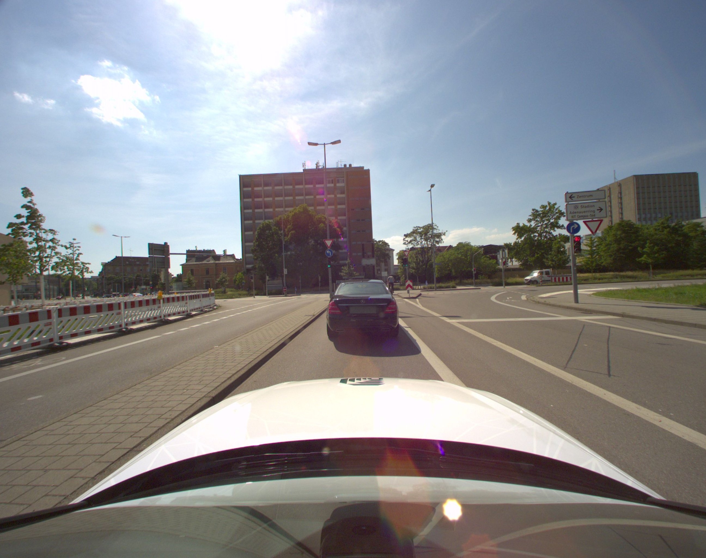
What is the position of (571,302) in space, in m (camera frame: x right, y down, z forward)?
(10.49, 1.19, 12.98)

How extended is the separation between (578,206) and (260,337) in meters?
14.7

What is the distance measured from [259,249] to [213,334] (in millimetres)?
53374

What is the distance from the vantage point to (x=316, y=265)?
58449mm

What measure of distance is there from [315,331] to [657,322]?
10.3 m

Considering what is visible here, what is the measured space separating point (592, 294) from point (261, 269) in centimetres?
5126

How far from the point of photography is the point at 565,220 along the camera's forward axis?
12.4 m

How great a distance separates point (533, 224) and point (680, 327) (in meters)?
51.1

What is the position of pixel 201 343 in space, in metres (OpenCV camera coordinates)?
(-3.95, 1.66, 6.69)

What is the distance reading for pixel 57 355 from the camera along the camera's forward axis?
6712 millimetres

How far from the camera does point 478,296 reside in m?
18.9

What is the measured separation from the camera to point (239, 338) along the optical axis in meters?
6.45

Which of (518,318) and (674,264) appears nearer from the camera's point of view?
(518,318)

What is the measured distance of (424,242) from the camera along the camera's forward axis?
251 ft

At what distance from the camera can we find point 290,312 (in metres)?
13.1

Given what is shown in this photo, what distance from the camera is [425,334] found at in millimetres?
7219

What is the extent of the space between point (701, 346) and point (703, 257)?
74.2 meters

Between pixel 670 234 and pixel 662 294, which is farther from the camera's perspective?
pixel 670 234

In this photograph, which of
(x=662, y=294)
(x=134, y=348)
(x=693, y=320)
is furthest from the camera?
(x=662, y=294)

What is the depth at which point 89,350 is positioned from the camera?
7005 mm

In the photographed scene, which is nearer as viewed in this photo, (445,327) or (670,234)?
(445,327)

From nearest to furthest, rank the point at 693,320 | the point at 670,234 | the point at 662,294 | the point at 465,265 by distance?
the point at 693,320 → the point at 662,294 → the point at 465,265 → the point at 670,234

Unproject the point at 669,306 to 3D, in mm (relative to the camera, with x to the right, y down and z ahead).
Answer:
(11784, 1070, 9994)
